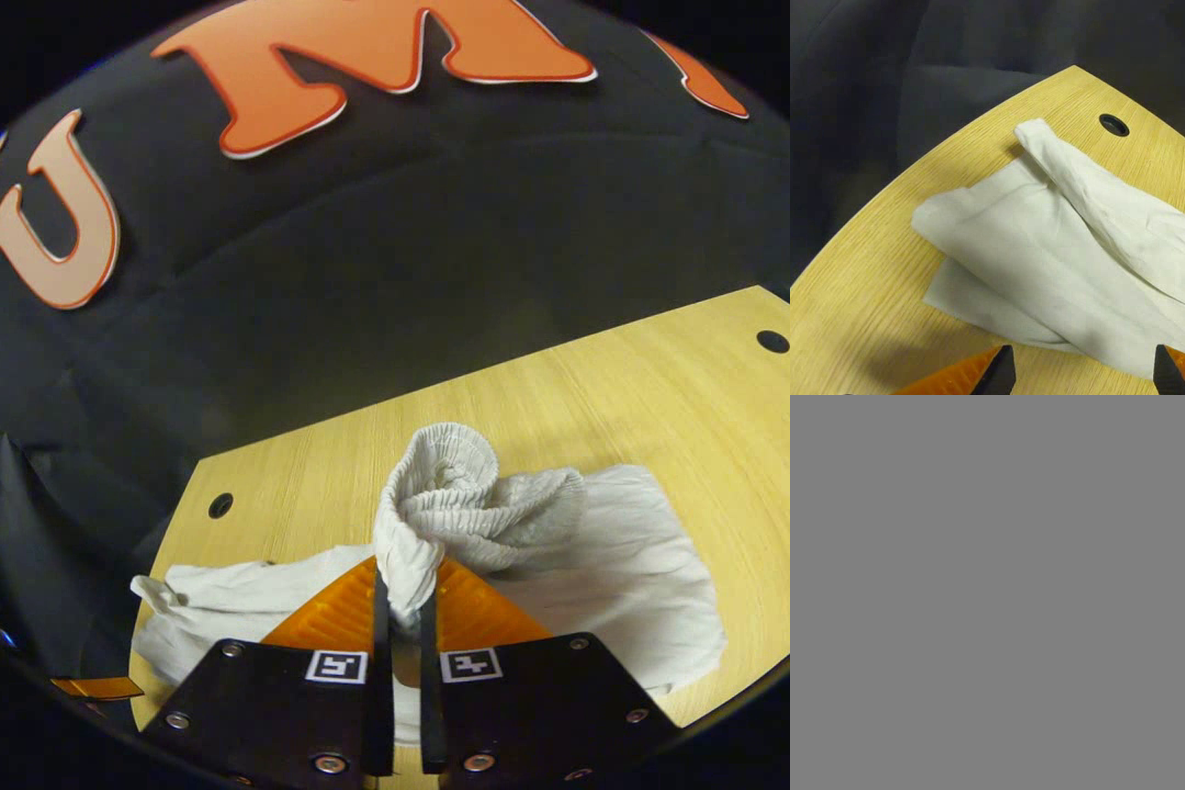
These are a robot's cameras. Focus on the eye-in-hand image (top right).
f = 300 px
the point at (923, 113) vs the wooden bench located at (866, 325) depth delta: 16 inches
larger camera distance the point at (1105, 62) or the white trousers located at (1104, 271): The point at (1105, 62)
Distance (the wooden bench located at (866, 325), the point at (1068, 110)): 14 inches
the point at (1119, 140) z distance from camera: 14 inches
the point at (1008, 85) camera depth: 22 inches
